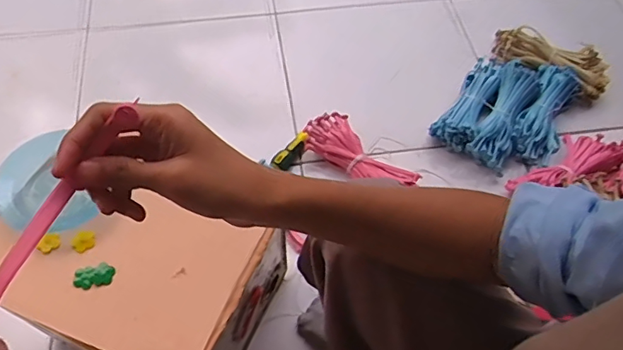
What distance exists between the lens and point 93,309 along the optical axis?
50.2cm

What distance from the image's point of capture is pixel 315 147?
2.804ft

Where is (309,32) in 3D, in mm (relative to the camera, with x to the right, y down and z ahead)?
(-4, -327, 1162)

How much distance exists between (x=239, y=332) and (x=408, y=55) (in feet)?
2.523

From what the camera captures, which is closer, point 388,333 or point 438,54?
point 388,333

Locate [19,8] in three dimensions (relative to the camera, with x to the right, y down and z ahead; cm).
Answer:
(-76.3, -43.5, 131.6)

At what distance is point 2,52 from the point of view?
0.981 meters

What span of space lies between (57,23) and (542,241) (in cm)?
140.7

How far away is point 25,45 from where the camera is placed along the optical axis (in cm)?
99.5

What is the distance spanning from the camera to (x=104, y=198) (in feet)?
0.963

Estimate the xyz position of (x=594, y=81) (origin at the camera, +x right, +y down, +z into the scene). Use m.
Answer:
(0.516, -0.171, 0.924)

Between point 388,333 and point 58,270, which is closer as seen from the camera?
point 388,333

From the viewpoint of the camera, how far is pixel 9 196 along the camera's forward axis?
541mm

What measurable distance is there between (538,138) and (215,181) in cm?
73.1

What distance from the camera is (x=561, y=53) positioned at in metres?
0.947

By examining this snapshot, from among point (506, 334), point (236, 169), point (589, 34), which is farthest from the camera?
point (589, 34)

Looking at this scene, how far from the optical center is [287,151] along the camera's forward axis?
2.831 ft

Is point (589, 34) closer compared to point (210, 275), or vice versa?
point (210, 275)

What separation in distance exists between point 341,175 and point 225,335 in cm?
35.2

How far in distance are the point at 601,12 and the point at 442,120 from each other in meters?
0.631

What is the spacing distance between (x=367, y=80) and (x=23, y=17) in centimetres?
92.2

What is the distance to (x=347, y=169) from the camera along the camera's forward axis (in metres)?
0.851

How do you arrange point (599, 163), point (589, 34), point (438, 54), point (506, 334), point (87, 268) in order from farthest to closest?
point (589, 34) > point (438, 54) > point (599, 163) > point (87, 268) > point (506, 334)
